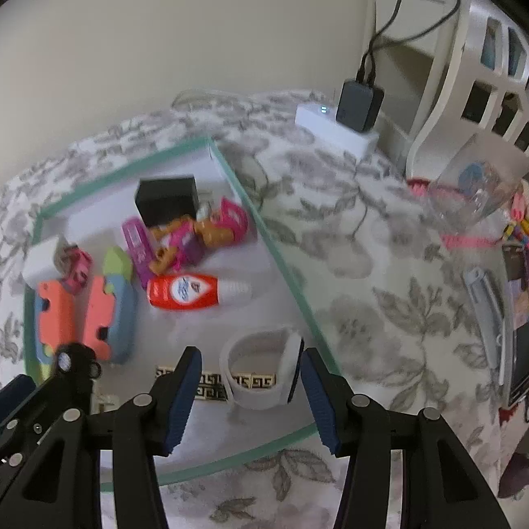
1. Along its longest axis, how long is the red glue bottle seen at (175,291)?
In the real world, the longest dimension of the red glue bottle seen at (175,291) is about 0.076 meters.
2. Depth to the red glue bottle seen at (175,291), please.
The red glue bottle seen at (175,291) lies at roughly 0.173 meters from the camera.
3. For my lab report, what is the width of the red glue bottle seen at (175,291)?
The breadth of the red glue bottle seen at (175,291) is about 0.024 meters.
